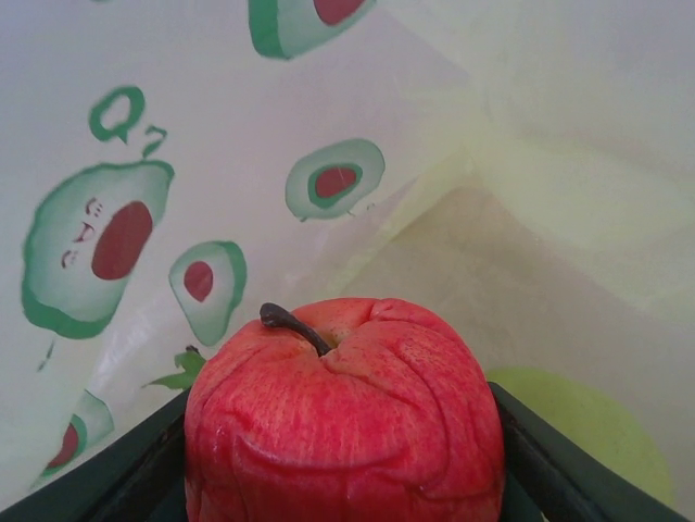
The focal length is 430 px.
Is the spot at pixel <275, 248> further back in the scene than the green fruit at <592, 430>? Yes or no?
yes
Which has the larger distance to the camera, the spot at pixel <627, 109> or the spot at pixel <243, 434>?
the spot at pixel <627, 109>
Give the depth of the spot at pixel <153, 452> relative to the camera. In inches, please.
2.7 in
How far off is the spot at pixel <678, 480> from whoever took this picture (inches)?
5.7 in
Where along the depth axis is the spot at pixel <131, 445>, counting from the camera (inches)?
2.8 in
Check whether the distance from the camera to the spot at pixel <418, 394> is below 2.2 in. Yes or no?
no
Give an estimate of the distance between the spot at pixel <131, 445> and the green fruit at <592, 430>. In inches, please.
6.3 in
